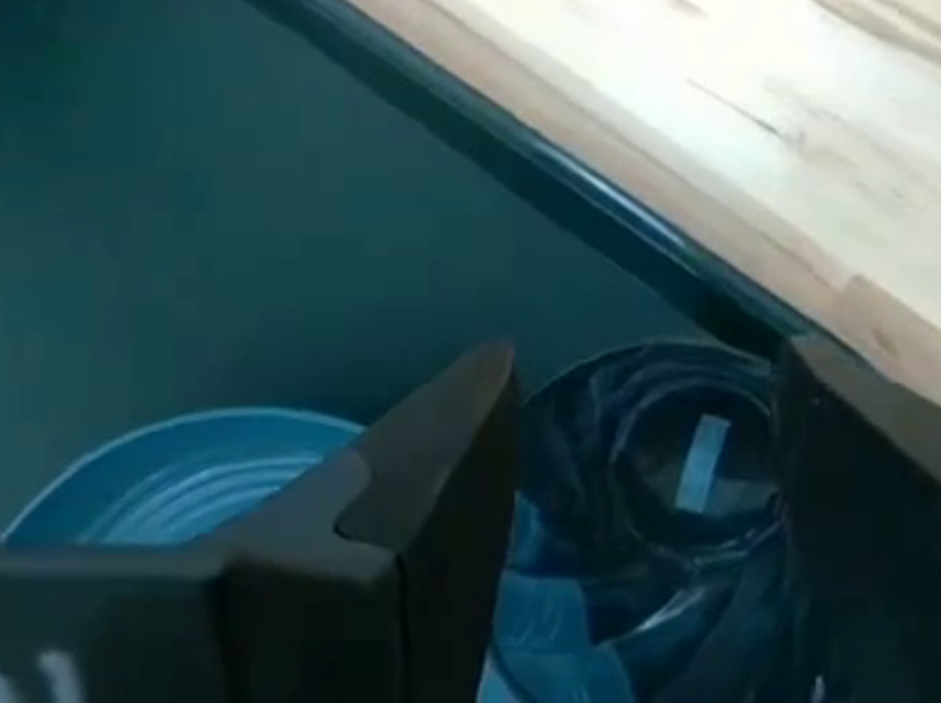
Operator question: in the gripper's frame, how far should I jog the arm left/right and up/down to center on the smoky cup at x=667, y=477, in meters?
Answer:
You'd move 0.024 m right and 0.123 m down.
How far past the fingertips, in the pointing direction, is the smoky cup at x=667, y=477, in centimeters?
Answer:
14.5 cm.
